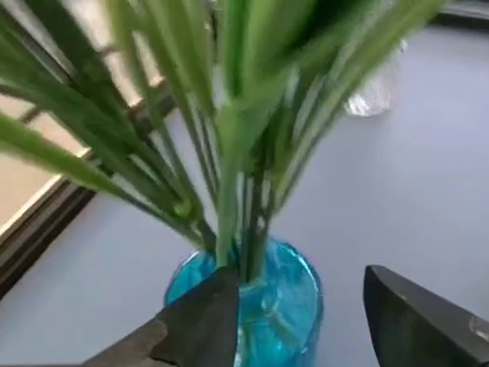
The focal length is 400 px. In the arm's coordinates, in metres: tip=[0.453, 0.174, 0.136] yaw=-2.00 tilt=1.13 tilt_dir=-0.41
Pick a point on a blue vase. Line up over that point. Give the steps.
Blue vase: pixel (281, 300)
Where the gripper would land: (298, 366)
Gap right in the picture ≈ -0.005 m
Gap up in the picture ≈ 0.019 m
Picture right, in the arm's axes = (cos(yaw), sin(yaw)) = (cos(-2.00), sin(-2.00)) = (-0.416, -0.909)
Picture up, in the arm's axes = (-sin(yaw), cos(yaw)) = (0.909, -0.416)
Move = gap right · picture right + gap up · picture up = -0.005 · (-0.416, -0.909) + 0.019 · (0.909, -0.416) = (0.019, -0.003) m
Goal = tip + move = (0.453, 0.174) + (0.019, -0.003) = (0.472, 0.171) m
Length of the move = √(0.019² + (-0.003)²) = 0.019 m
Lined up before moving (within 0.02 m)? 0.019 < 0.02, so yes
